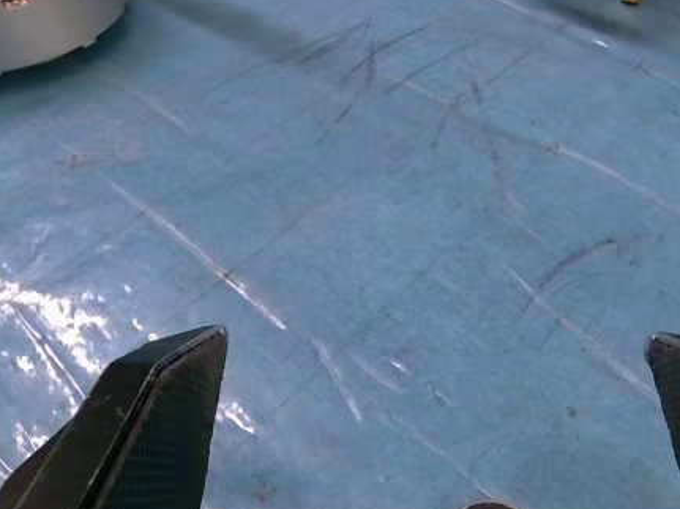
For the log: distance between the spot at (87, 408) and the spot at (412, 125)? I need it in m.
Approx. 0.168 meters.

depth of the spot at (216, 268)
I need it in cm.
Approx. 18.2 centimeters.

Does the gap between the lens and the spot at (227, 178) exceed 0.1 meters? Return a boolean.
True

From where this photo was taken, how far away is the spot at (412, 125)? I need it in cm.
Approx. 21.8 centimeters.

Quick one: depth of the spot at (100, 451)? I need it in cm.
Approx. 6.5 centimeters.

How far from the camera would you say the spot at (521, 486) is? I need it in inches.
Approx. 5.4 inches.

